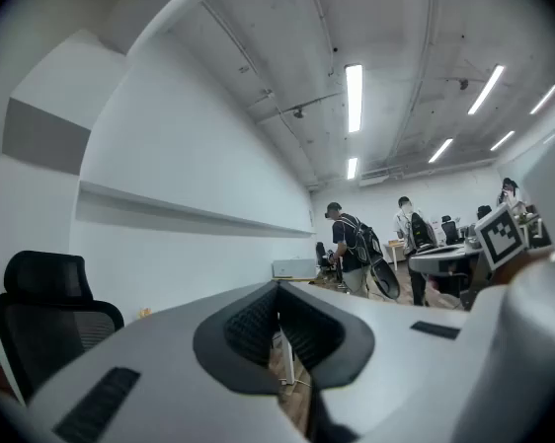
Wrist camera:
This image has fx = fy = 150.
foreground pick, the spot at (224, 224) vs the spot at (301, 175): spot at (224, 224)
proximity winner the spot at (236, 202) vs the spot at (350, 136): spot at (236, 202)
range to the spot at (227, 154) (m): 1.32
